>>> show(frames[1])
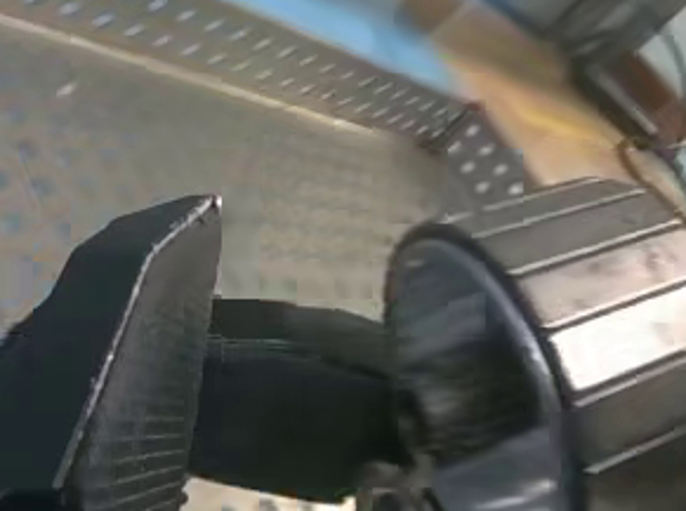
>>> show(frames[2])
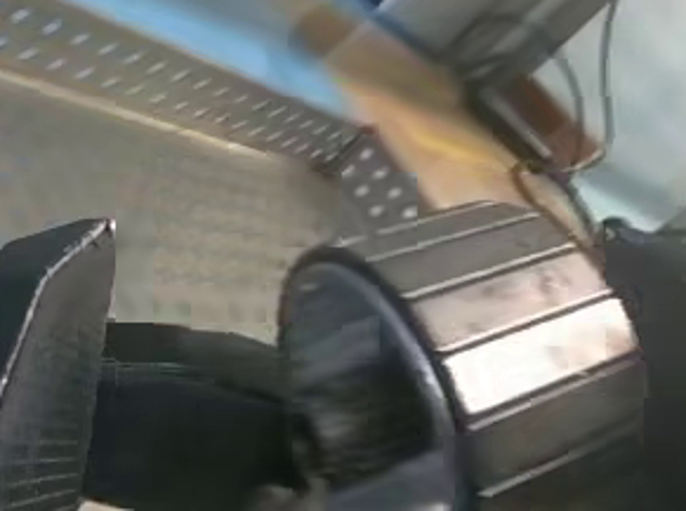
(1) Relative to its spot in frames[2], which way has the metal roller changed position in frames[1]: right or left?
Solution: Right.
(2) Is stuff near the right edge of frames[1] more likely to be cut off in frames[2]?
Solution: No.
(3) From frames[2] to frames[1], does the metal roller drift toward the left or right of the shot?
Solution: Right.
